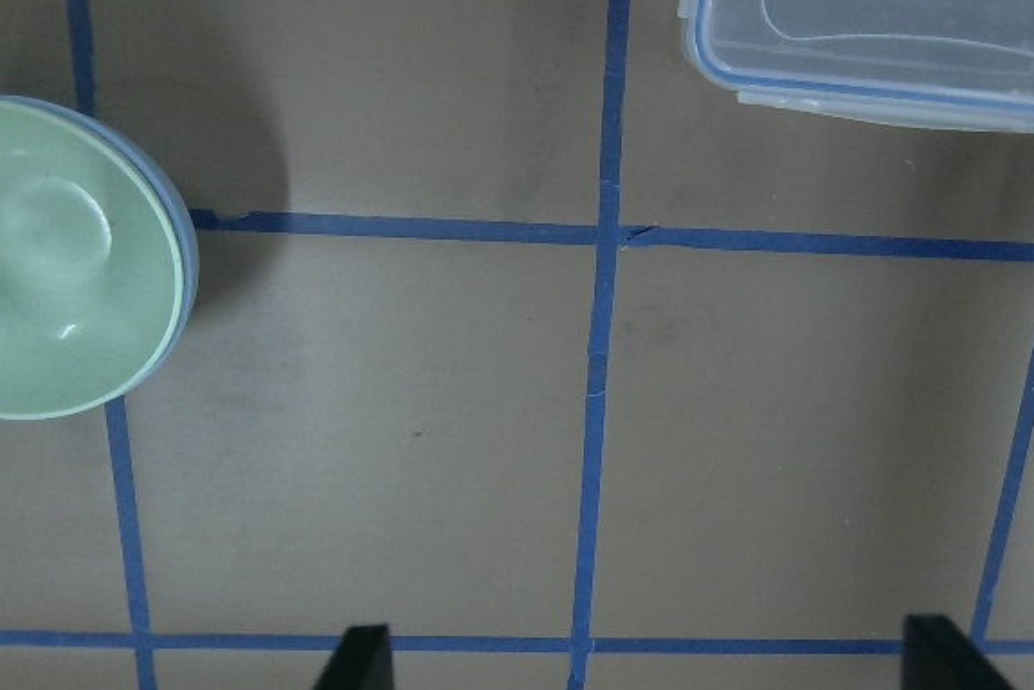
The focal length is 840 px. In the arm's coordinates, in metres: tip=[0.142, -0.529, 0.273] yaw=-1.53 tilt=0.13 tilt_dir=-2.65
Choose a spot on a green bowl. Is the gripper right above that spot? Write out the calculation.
Green bowl: pixel (98, 242)
Going straight down, the gripper lands at: (574, 330)
Offset right in the image ≈ -0.226 m
Offset up in the image ≈ 0.052 m
Image right, in the arm's axes = (cos(yaw), sin(yaw)) = (cos(-1.53), sin(-1.53)) = (0.041, -0.999)
Image up, in the arm's axes = (-sin(yaw), cos(yaw)) = (0.999, 0.041)
Move = offset right * image right + offset up * image up = -0.226 * (0.041, -0.999) + 0.052 * (0.999, 0.041) = (0.043, 0.228) m
New position = tip + move = (0.142, -0.529) + (0.043, 0.228) = (0.185, -0.301) m
Distance to move = sqrt(0.043^2 + 0.228^2) = 0.232 m
Lined up (within 0.02 m)? 0.232 >= 0.02, so no
